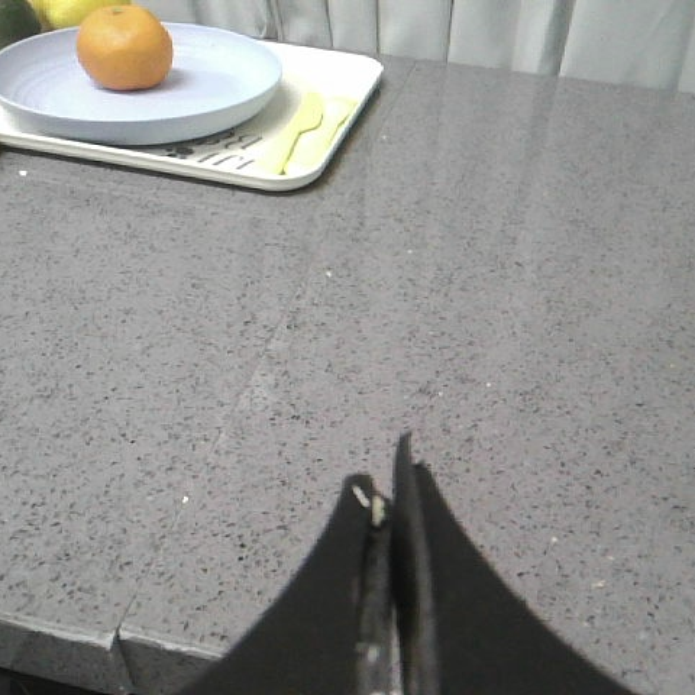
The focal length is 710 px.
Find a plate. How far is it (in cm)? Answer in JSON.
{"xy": [225, 76], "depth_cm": 64.8}
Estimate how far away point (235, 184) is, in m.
0.485
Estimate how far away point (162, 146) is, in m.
0.524
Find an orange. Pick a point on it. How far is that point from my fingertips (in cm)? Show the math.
Where the fingertips would meet: pixel (394, 526), depth ≈ 11.7 cm
Orange: pixel (125, 49), depth ≈ 55.5 cm
Ahead = object depth - fingertip depth = 55.5 - 11.7 = 43.8 cm
Right of the fingertips ≈ -19.7 cm
Down from the fingertips ≈ -24.9 cm
Distance = sqrt(ahead^2 + right^2 + down^2) = sqrt(43.8^2 + (-19.7)^2 + (-24.9)^2) = 54.1 cm
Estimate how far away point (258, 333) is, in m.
0.369
